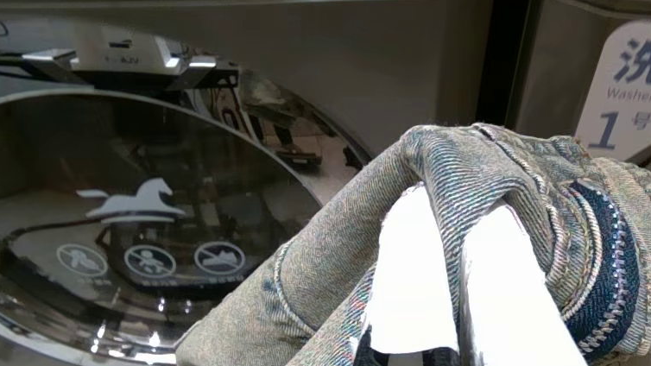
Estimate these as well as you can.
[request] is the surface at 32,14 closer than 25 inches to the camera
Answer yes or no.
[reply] Yes
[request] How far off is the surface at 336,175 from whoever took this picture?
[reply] Roughly 21.0 inches.
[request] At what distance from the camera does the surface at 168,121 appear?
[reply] It's roughly 19.9 inches from the lens.
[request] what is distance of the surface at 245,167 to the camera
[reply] Roughly 21.4 inches.
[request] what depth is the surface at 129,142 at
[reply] Its depth is about 20.8 inches.
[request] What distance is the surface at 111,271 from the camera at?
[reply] The camera is 25.6 inches from the surface at 111,271.
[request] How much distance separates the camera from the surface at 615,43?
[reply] It's 15.2 inches away.
